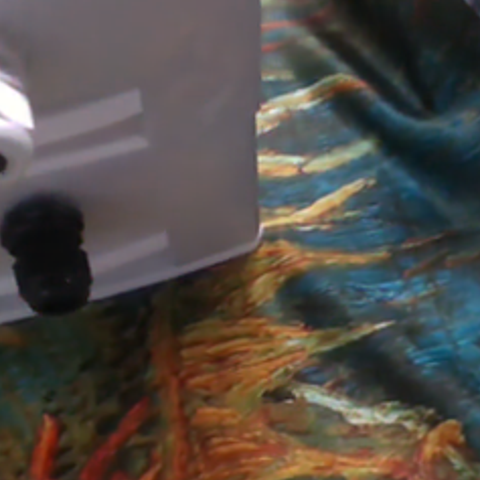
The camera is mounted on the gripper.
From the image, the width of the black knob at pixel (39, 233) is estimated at 2.3 centimeters.
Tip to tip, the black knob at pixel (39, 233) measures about 4.2 centimeters.
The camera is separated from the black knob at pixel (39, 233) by 32.4 centimeters.
